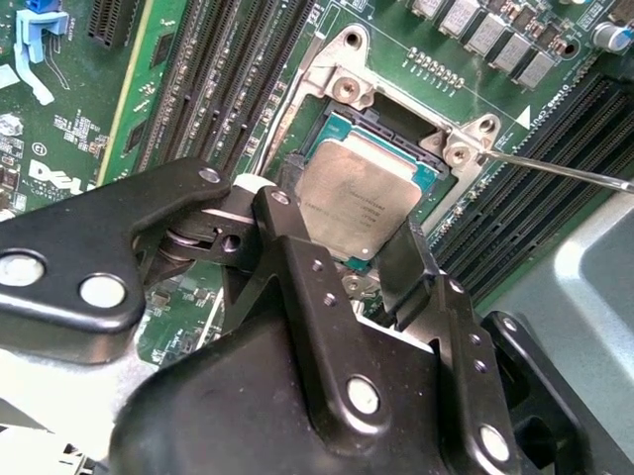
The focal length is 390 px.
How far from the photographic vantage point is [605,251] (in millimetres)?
154

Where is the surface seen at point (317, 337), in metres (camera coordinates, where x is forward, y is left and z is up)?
(0.067, 0.000, -0.018)

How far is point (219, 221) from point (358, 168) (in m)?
0.055

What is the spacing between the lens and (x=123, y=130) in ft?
0.365

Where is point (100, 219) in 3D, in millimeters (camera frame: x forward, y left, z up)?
(73, 40, 3)

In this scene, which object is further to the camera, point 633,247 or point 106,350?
point 633,247

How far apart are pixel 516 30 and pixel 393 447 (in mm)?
123

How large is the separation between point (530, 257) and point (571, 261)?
0.015m

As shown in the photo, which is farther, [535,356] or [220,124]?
[220,124]

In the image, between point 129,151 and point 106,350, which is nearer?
point 106,350

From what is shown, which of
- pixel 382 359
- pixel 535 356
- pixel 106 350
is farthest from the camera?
pixel 535 356

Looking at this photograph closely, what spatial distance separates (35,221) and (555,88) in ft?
0.495

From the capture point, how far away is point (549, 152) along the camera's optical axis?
0.466 ft

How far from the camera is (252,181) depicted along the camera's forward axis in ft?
0.408

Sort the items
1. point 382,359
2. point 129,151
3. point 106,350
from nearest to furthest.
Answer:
1. point 106,350
2. point 382,359
3. point 129,151

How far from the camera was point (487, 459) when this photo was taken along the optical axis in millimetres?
63

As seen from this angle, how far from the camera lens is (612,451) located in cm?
8.6

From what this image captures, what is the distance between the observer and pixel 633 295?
0.138 m

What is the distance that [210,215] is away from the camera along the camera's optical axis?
0.101 m

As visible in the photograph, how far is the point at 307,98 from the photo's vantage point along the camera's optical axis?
0.435 ft

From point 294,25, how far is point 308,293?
87mm

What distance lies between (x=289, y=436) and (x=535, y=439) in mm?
71

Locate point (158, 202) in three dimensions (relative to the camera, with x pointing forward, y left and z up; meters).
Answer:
(0.085, 0.034, 0.007)
